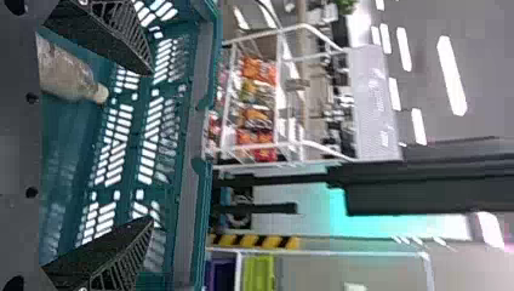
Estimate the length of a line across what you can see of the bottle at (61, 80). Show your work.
Physical span ≈ 6.5 cm
Edges: (53, 94), (76, 57)
Span in pixels = √((76 − 53)² + (94 − 57)²) = 44 px
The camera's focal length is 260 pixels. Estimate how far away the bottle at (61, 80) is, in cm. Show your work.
Distance = focal length × physical span / span in pixels = 260 × 6.5 / 44 = 38.4 cm
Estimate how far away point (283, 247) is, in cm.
199.5
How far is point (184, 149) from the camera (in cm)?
38.7
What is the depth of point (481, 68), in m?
3.217
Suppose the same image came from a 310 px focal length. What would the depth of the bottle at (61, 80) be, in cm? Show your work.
Distance = focal length × physical span / span in pixels = 310 × 6.5 / 44 = 45.8 cm
